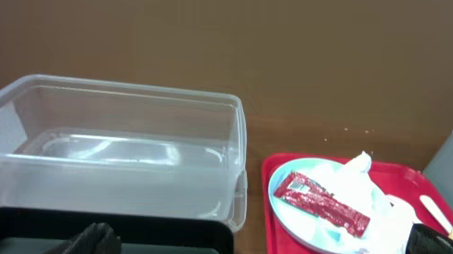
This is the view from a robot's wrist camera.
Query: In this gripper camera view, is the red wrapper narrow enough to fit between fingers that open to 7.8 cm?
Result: yes
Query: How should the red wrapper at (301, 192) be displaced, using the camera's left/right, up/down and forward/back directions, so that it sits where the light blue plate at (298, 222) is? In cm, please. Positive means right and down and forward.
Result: [-0.6, +3.7, -2.2]
